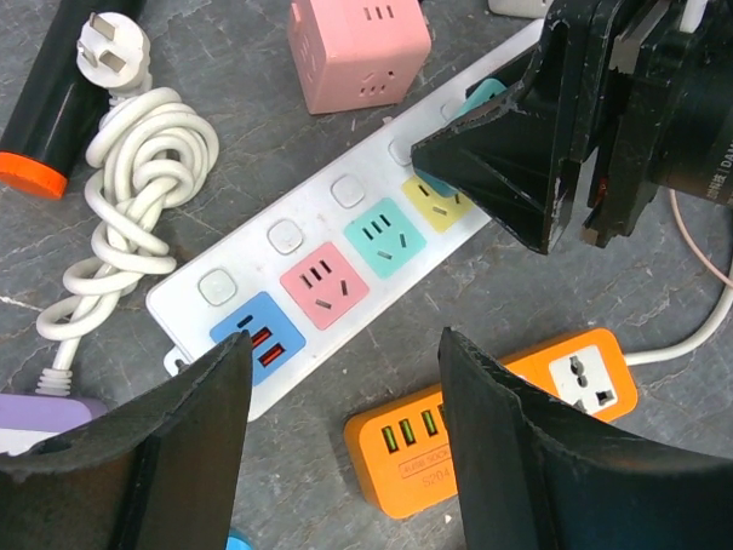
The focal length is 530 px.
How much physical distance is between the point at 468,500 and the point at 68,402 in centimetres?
18.6

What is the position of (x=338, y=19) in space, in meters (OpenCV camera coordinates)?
(-0.014, -0.128, 0.265)

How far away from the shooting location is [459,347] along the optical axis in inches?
5.01

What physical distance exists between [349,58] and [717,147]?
0.566ft

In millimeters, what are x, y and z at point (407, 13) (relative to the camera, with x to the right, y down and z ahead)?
(21, -137, 276)

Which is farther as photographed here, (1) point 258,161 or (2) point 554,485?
(1) point 258,161

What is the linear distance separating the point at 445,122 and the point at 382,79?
0.141ft

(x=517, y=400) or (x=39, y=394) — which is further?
(x=39, y=394)

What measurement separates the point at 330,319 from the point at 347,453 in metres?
0.07

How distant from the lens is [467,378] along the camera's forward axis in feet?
0.37

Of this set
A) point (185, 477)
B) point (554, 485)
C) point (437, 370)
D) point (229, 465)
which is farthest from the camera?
point (437, 370)

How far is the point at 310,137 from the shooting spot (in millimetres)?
312

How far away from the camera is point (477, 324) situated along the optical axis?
1.021 feet

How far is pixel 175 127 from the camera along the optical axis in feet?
0.83

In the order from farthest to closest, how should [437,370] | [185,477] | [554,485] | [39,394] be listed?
[437,370] → [39,394] → [185,477] → [554,485]

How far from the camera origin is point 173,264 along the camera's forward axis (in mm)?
249

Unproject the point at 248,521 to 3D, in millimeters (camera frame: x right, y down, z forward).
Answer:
(-58, 122, 257)

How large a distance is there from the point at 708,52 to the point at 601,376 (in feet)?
0.60

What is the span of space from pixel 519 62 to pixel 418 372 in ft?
0.54

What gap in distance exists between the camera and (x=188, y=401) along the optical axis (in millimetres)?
92

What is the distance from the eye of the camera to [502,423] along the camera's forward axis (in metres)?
0.09

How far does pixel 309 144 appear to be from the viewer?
0.31 meters

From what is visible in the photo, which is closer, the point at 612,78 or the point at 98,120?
the point at 612,78
